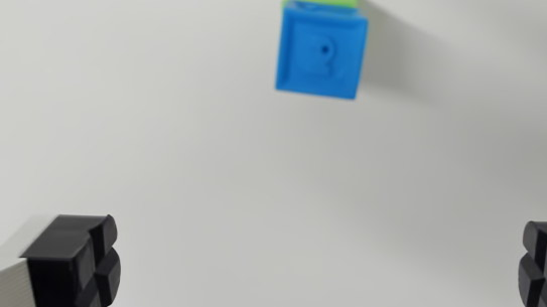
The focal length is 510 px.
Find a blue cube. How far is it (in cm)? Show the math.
Location: (323, 40)
Edges: (280, 44), (363, 55)
Size in the image = √((363 - 280)² + (55 - 44)²) = 84 px
Actual size ≈ 5.3 cm
Depth = focal length × actual size / size in the image = 510 × 5.3 / 84 = 32.2 cm
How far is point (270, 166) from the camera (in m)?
0.45
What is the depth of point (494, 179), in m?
0.45
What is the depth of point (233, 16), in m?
0.41
